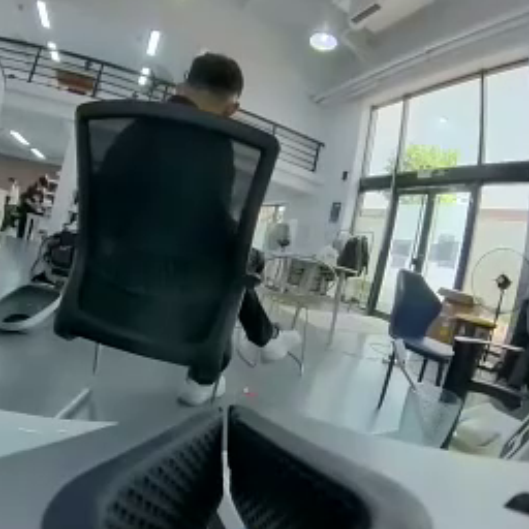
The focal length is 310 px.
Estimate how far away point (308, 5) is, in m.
4.869
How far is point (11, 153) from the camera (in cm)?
518.1
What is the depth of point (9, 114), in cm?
459.1
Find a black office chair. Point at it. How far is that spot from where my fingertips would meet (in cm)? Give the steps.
Where the fingertips would meet: at (243, 399), depth ≈ 11.0 cm
Black office chair: at (166, 240), depth ≈ 76.9 cm
Ahead = object depth - fingertip depth = 76.9 - 11.0 = 65.9 cm
Right of the fingertips ≈ -14.7 cm
Down from the fingertips ≈ -9.0 cm
Total distance = √(ahead² + right² + down²) = √(65.9² + (-14.7)² + (-9.0)²) = 68.1 cm
